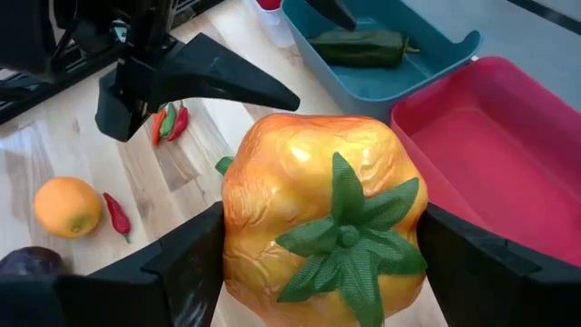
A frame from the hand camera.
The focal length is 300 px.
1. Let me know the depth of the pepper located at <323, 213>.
8.5 centimeters
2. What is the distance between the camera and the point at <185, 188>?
35.2 centimeters
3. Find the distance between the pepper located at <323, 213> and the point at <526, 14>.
188.8 centimeters
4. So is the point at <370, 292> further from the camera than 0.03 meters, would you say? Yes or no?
Yes
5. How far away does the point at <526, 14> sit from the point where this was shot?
141.8 centimeters
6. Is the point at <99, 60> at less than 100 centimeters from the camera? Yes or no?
Yes
